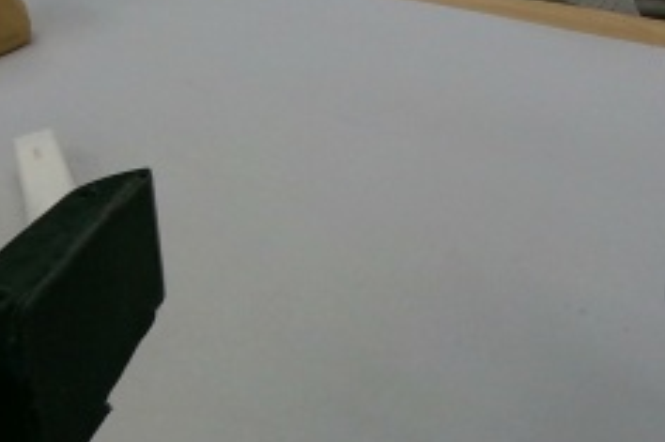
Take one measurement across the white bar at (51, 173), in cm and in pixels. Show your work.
Actual size ≈ 1.9 cm
Endpoints: (21, 179), (68, 170)
Size in pixels = √((68 − 21)² + (179 − 170)²) = 48 px
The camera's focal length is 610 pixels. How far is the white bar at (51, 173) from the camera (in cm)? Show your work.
Depth = focal length × actual size / size in pixels = 610 × 1.9 / 48 = 24.1 cm
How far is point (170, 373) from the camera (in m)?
0.195
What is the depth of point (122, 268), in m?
0.080
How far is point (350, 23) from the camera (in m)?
0.426
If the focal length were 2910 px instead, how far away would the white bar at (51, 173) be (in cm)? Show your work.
Depth = focal length × actual size / size in pixels = 2910 × 1.9 / 48 = 115.2 cm
